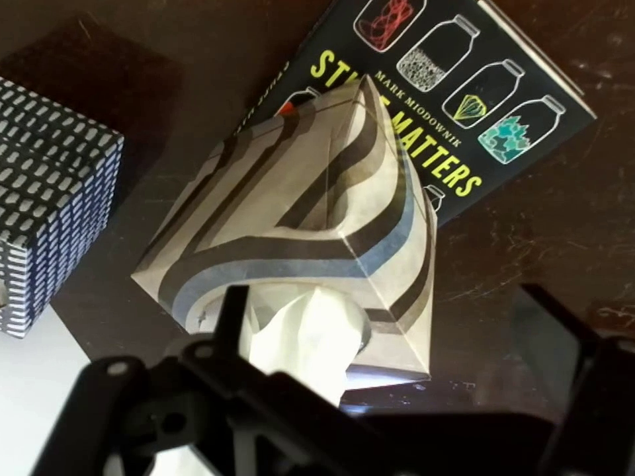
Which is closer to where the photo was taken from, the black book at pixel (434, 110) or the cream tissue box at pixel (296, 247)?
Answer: Weighing the black book at pixel (434, 110) against the cream tissue box at pixel (296, 247) for camera distance, the nearer is the cream tissue box.
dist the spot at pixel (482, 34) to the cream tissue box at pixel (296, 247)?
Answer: From the spot at pixel (482, 34) to the cream tissue box at pixel (296, 247) it is 15.3 centimeters.
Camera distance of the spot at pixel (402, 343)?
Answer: The distance between the lens and the spot at pixel (402, 343) is 22.5 centimeters.
